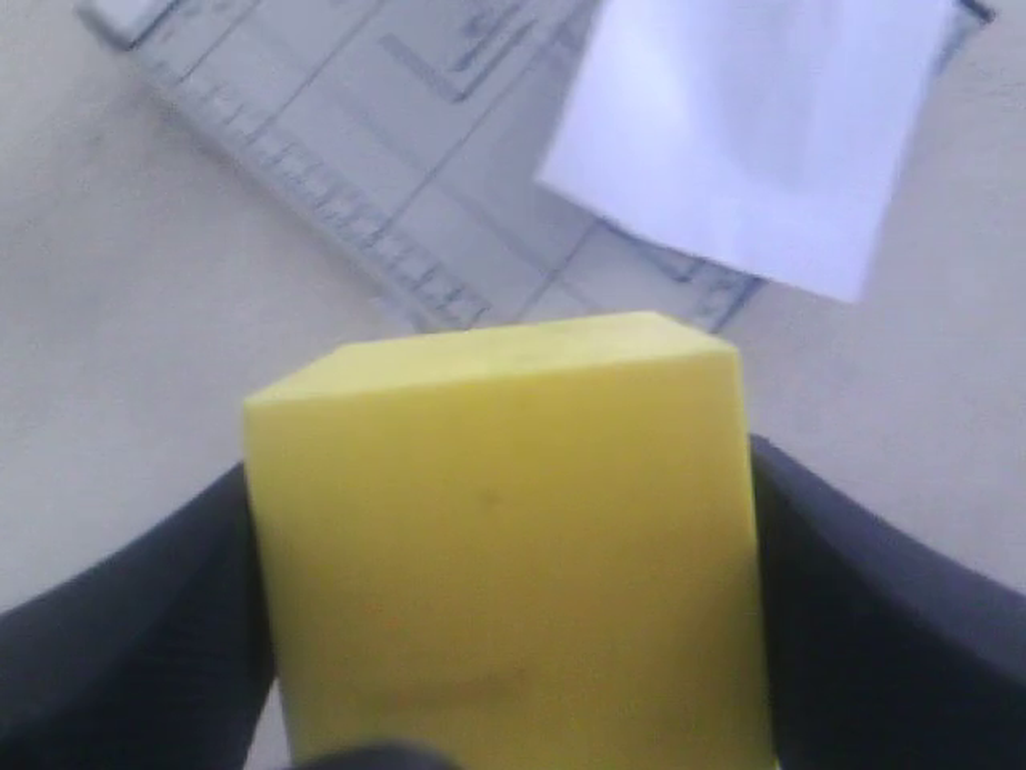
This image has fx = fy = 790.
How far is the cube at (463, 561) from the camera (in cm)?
10.1
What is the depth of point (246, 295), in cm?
27.6
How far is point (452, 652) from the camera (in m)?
0.068
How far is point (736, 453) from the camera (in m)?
0.102
